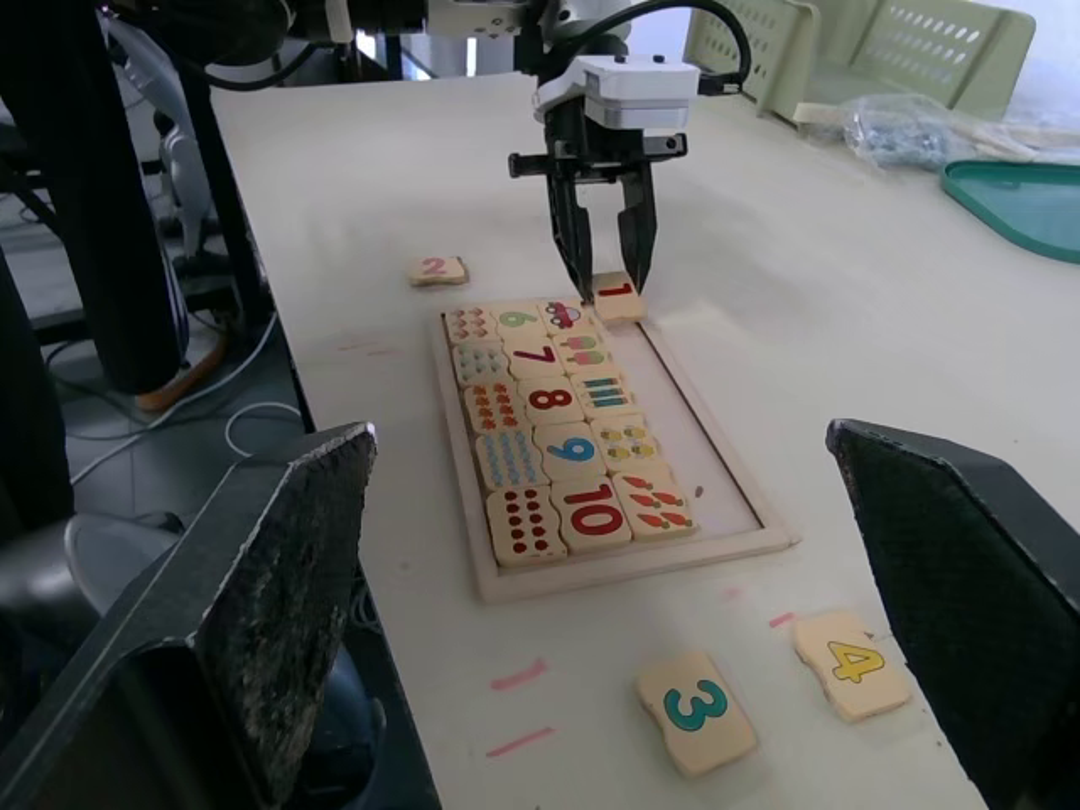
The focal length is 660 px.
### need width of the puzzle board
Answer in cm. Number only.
12.7

